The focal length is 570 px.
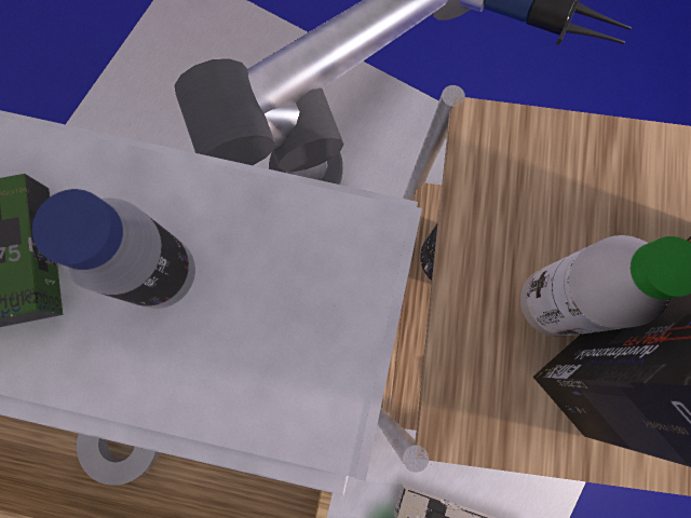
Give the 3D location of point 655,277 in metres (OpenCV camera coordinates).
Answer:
(0.151, 0.009, 0.275)

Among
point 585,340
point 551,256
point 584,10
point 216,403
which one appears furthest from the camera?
point 584,10

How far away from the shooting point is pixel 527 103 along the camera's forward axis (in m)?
1.966

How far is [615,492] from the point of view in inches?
68.09

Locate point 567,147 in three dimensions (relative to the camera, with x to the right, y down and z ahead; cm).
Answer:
(17.8, -8.9, 45.2)

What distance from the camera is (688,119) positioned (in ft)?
6.436

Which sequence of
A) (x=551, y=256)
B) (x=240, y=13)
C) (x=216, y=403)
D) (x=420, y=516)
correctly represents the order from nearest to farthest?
(x=216, y=403) < (x=551, y=256) < (x=420, y=516) < (x=240, y=13)

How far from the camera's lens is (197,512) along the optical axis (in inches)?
19.75

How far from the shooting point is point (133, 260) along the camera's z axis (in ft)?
0.790

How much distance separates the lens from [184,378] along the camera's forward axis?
312 mm

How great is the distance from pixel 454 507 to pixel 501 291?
1.579 feet

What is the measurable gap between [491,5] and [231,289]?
75.2cm

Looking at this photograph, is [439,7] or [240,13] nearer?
[439,7]

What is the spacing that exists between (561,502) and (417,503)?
0.221m

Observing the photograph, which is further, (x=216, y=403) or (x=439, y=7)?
(x=439, y=7)

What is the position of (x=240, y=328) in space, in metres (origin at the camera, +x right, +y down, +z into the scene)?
(-0.059, 0.039, 0.317)

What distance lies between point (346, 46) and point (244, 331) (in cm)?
51.4

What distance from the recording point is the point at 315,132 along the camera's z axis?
0.682m

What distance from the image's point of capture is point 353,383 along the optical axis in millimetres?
312

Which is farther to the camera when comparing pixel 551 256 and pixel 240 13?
pixel 240 13

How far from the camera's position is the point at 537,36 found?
6.608ft

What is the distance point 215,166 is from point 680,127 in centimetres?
37.2

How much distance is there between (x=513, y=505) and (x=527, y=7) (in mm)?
744
